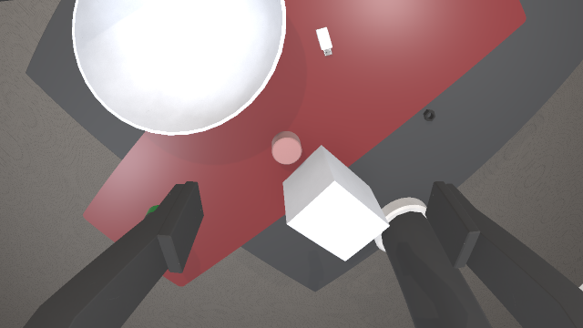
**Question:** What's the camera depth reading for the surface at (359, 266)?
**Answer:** Approx. 1652 mm

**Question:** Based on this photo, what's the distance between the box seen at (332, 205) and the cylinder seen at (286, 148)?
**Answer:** Approx. 80 mm

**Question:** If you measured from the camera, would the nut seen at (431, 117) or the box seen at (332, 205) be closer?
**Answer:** The box

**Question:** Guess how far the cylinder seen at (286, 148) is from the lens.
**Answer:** Approx. 326 mm

